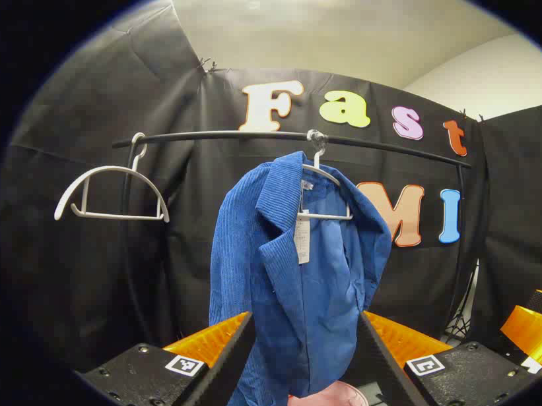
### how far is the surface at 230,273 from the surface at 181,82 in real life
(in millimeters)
~822 mm.

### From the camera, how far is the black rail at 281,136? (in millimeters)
~379 mm.

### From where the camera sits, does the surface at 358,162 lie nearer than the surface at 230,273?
No.

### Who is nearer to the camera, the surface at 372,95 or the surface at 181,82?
The surface at 181,82.

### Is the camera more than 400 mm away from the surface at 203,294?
Yes.

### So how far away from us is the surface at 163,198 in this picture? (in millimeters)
~648 mm.

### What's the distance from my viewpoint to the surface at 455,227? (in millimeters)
~680 mm.

